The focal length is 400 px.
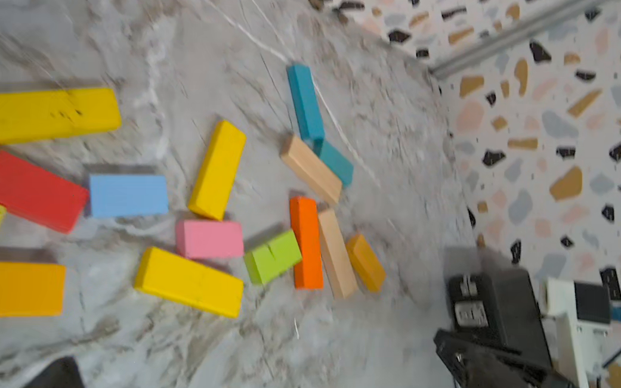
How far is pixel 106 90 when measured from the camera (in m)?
0.301

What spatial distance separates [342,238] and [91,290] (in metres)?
0.276

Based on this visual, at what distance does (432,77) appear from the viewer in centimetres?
86.1

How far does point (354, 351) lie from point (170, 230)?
254mm

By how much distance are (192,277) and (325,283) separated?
0.588 ft

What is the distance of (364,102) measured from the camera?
0.627 meters

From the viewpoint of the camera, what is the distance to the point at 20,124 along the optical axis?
25.3cm

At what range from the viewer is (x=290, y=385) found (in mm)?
397

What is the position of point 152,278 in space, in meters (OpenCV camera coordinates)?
(-0.121, 0.058, 0.301)

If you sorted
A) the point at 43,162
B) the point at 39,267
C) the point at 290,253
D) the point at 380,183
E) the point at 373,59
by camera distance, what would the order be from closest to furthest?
the point at 39,267 → the point at 43,162 → the point at 290,253 → the point at 380,183 → the point at 373,59

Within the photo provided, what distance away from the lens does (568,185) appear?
2.503ft

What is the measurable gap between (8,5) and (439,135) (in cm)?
71.4

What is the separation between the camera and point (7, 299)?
0.764ft

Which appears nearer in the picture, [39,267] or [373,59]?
[39,267]

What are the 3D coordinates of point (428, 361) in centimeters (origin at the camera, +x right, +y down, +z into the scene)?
(15.3, 20.5, 58.2)

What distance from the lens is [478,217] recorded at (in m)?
0.856

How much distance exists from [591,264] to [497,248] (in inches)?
5.63

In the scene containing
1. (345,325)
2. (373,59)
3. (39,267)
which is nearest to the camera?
(39,267)

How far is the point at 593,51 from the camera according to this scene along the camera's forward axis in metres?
0.743

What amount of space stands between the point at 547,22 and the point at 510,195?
1.008 ft

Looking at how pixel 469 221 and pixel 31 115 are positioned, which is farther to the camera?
pixel 469 221

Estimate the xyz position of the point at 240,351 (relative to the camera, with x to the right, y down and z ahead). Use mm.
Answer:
(-63, 127, 364)
